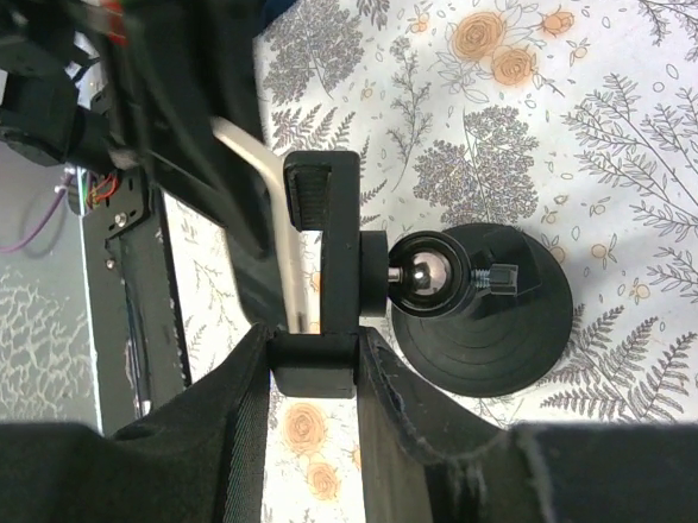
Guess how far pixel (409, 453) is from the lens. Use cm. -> 6.0 cm
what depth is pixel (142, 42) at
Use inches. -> 8.2 in
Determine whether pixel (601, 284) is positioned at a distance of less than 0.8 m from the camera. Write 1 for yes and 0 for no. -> 1
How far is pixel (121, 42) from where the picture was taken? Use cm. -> 21.6 cm
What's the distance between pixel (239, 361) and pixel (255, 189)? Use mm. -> 156 mm
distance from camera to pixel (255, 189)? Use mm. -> 253 mm
